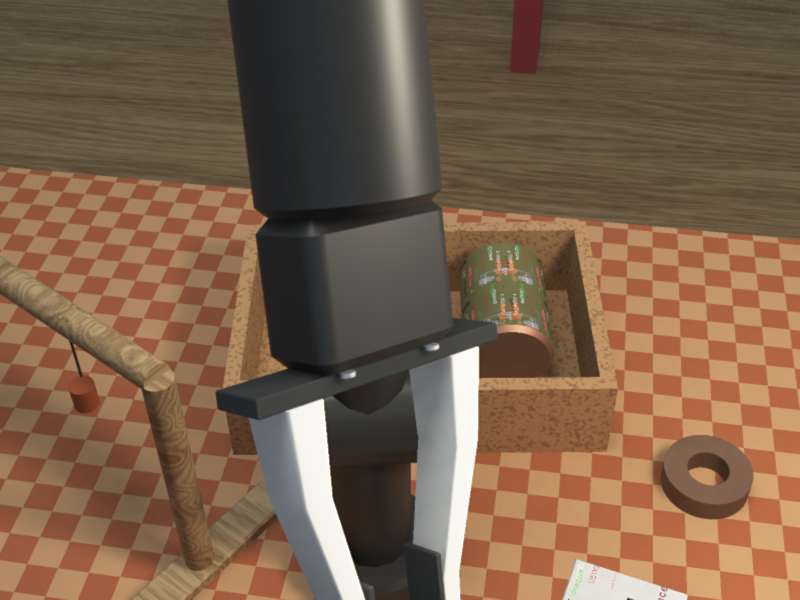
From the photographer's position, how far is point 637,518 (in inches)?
33.56

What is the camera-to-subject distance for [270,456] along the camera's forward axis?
0.323 metres

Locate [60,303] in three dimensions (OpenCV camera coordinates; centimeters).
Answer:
(-21.8, 0.2, 72.0)

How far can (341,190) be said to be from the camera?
0.304 metres

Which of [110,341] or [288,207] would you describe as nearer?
[288,207]

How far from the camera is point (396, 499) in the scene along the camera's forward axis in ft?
2.433

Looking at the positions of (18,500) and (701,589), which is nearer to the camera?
(701,589)

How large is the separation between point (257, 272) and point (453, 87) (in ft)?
5.838

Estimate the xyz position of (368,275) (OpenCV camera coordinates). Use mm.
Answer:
(-9, -7, 321)

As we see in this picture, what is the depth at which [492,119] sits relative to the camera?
8.410 feet

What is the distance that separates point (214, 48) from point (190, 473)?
2221mm

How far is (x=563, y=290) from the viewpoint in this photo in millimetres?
1035

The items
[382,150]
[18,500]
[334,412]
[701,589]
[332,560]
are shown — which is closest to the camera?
[382,150]

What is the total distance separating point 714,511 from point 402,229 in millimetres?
595

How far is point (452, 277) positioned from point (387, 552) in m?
0.321

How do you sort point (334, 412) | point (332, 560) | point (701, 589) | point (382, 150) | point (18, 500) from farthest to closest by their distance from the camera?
point (18, 500) > point (701, 589) > point (334, 412) > point (332, 560) > point (382, 150)

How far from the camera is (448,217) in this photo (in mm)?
1120

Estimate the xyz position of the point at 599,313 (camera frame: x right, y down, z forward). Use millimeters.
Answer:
(162, 11, 909)

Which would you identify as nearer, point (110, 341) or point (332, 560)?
point (332, 560)

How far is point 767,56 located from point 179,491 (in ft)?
7.782

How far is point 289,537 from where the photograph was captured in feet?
1.099

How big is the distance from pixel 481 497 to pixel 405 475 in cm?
15.1

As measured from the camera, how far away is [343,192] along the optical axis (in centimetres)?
30.4
